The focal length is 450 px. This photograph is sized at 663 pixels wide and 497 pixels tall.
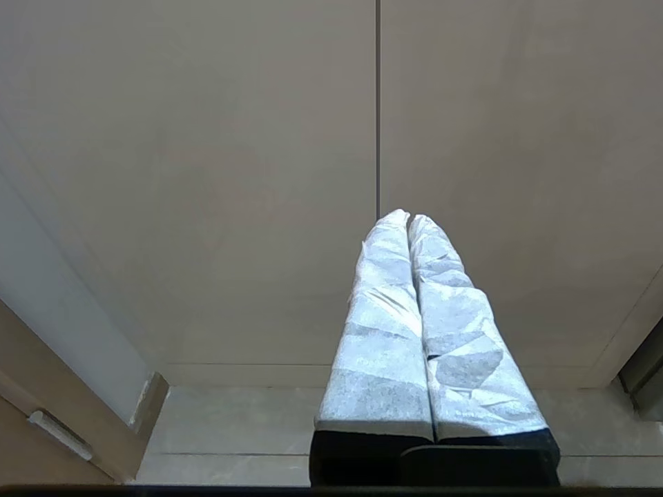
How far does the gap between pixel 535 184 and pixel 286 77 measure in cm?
33.4

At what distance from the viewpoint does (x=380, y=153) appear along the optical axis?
1.783 feet

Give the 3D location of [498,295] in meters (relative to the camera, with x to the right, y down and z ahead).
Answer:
(0.277, 0.078, 0.723)

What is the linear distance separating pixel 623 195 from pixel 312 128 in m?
0.413

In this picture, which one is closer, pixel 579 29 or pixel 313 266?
pixel 579 29

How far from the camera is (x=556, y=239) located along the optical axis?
0.627m

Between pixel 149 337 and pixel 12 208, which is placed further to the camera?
pixel 149 337

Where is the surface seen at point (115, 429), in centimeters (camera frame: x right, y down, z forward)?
(-39.4, 33.3, 85.2)

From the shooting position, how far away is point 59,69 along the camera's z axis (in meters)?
0.494

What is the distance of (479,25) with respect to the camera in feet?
1.397

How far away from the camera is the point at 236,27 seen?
1.467ft

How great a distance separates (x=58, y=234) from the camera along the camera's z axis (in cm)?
68.5

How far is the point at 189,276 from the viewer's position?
73.9 cm

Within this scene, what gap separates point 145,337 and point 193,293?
0.631ft

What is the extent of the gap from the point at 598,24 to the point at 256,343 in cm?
73.6

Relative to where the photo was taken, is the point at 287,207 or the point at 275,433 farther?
the point at 275,433

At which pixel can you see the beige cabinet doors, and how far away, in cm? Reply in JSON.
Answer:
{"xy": [271, 172], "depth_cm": 57.5}

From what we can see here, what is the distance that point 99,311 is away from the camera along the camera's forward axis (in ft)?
2.657
